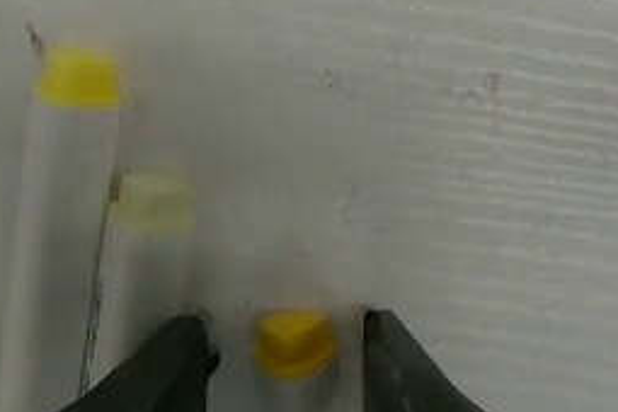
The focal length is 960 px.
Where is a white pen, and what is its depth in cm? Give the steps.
Pixel: (78, 100)
Edges: (15, 242), (99, 253)
Size in pixels = √((99 - 15)² + (253 - 242)²) = 85 px
True size ≈ 1.3 cm
Depth = focal length · true size / size in pixels = 960 · 1.3 / 85 = 14.7 cm
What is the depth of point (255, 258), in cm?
15.0
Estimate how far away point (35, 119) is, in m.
0.146
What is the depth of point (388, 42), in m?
0.141
